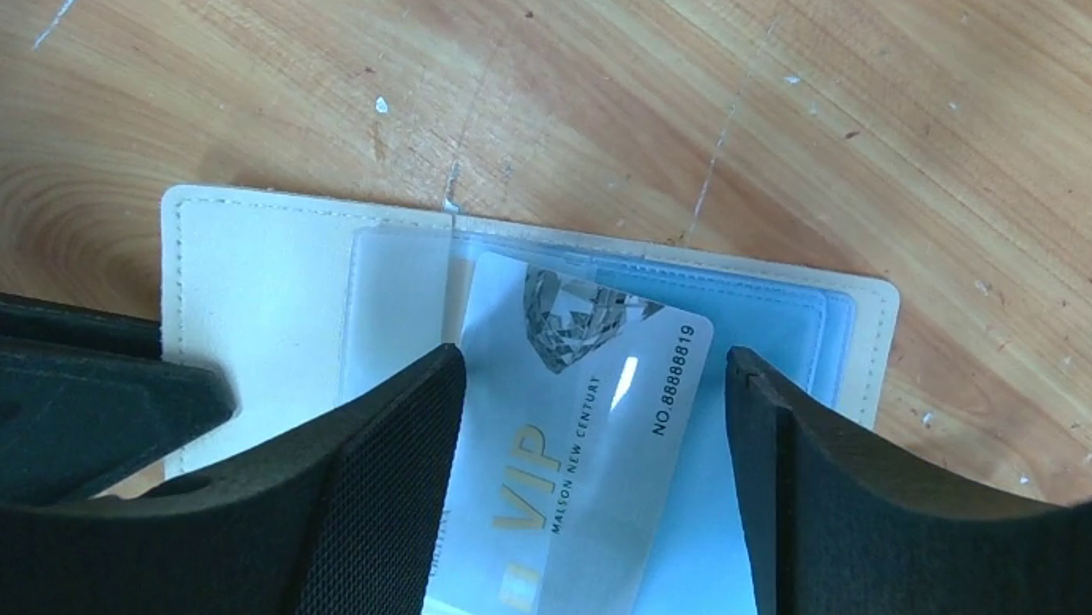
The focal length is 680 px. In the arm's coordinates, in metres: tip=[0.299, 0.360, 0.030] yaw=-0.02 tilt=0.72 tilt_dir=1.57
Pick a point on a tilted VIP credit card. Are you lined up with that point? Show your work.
Tilted VIP credit card: pixel (588, 410)
Spot straight below the gripper: (594, 364)
Error right in the image ≈ -0.002 m
Error up in the image ≈ -0.009 m
Image right, in the arm's axes = (cos(yaw), sin(yaw)) = (cos(-0.02), sin(-0.02)) = (1.000, -0.020)
Image up, in the arm's axes = (-sin(yaw), cos(yaw)) = (0.020, 1.000)
Move = error right × image right + error up × image up = -0.002 × (1.000, -0.020) + (-0.009) × (0.020, 1.000) = (-0.002, -0.009) m
New position = tip + move = (0.299, 0.360) + (-0.002, -0.009) = (0.297, 0.351) m
Distance to move = √((-0.002)² + (-0.009)²) = 0.009 m
Lined up (within 0.02 m)? 0.009 < 0.02, so yes
